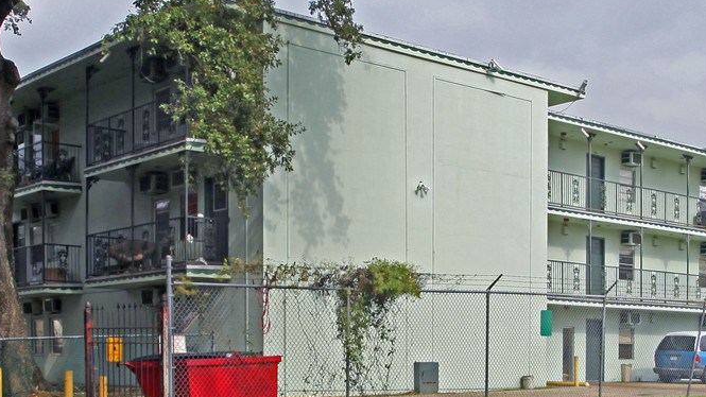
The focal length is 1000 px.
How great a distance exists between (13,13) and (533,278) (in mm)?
15543

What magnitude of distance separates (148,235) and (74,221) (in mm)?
4927

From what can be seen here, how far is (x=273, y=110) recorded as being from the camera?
24.1 m

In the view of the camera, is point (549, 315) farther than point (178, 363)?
Yes

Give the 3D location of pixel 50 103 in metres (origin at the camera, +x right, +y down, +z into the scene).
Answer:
(-9.39, -2.97, 32.79)

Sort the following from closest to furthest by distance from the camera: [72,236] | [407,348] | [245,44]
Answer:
[245,44] → [407,348] → [72,236]

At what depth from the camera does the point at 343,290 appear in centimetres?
1575

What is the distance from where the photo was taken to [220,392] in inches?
540

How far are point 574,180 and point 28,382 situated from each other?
61.9 feet

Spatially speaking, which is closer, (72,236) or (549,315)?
(549,315)

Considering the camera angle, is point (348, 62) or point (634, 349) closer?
point (348, 62)

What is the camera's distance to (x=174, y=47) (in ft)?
65.9

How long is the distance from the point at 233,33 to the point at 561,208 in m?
14.9

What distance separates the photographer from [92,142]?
3015 cm

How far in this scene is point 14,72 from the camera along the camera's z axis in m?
22.7

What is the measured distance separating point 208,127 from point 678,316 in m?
22.7

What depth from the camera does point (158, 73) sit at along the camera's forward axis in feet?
87.7

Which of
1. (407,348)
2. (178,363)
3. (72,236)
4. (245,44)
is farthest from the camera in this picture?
(72,236)

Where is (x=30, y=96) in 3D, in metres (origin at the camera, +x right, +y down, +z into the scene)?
(-9.91, -3.17, 32.55)

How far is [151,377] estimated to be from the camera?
13829 millimetres

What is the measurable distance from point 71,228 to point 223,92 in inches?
558

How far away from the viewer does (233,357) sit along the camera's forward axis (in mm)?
13890

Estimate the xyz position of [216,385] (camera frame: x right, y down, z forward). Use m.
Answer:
(-1.82, 2.52, 13.67)
